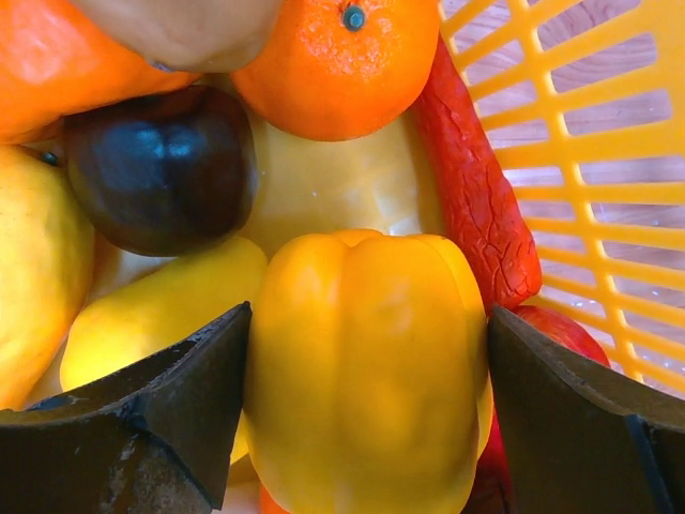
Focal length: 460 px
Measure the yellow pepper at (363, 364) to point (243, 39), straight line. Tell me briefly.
Just about 7.9 centimetres.

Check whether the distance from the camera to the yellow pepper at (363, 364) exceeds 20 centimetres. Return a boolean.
False

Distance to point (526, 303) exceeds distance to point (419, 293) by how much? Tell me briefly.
Close to 10.2 centimetres.

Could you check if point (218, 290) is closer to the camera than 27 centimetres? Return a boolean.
True

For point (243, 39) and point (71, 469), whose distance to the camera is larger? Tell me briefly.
point (243, 39)

